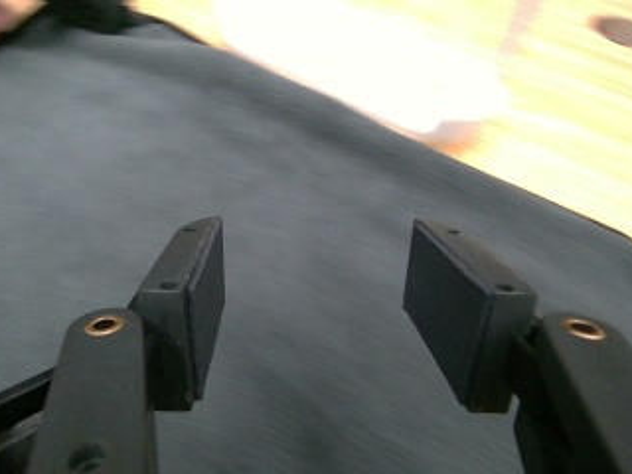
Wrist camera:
[request] For this image, determine the depth of the surface at <512, 297>. Tell me briefly.
[reply] The range from the camera to the surface at <512, 297> is 75 millimetres.
[request] For this image, determine the depth of the surface at <275, 338>. Tell me briefly.
[reply] The range from the camera to the surface at <275, 338> is 157 millimetres.
[request] For this image, determine the depth of the surface at <285, 376>. Tell me briefly.
[reply] The range from the camera to the surface at <285, 376> is 149 millimetres.
[request] For this image, determine the depth of the surface at <247, 176>. Tell me briefly.
[reply] The range from the camera to the surface at <247, 176> is 203 millimetres.
[request] For this image, determine the depth of the surface at <326, 277>. Tell me briefly.
[reply] The range from the camera to the surface at <326, 277> is 175 millimetres.
[request] For this image, determine the depth of the surface at <516, 360>. Tell me briefly.
[reply] The range from the camera to the surface at <516, 360> is 76 millimetres.
